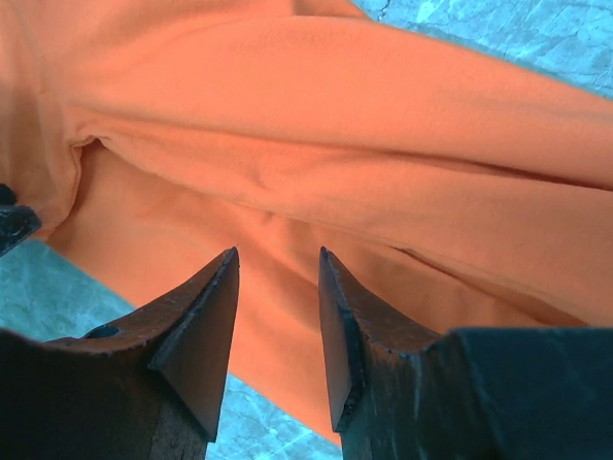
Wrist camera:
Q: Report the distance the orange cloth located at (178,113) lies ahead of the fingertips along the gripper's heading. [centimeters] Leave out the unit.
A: 5.4
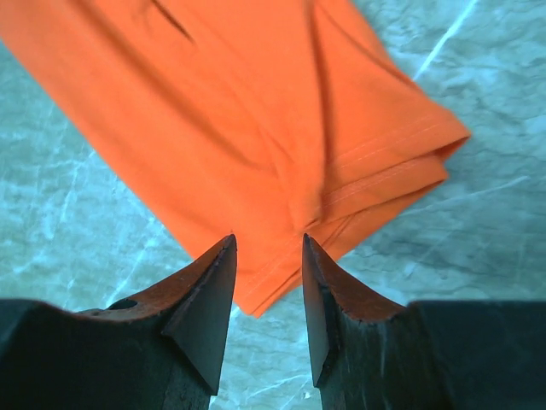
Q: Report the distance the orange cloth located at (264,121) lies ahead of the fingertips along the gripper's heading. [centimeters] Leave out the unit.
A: 9.1
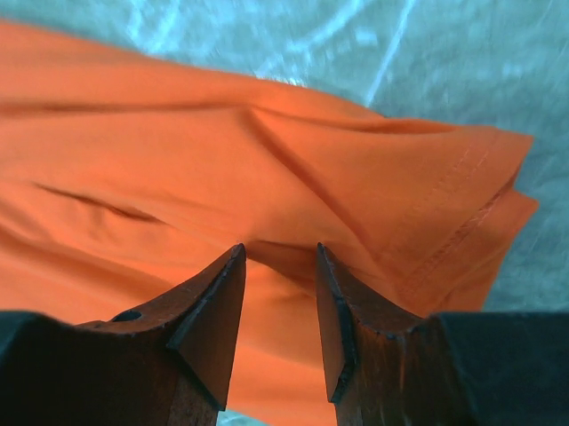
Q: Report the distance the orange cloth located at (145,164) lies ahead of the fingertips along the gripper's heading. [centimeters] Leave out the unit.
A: 4.4
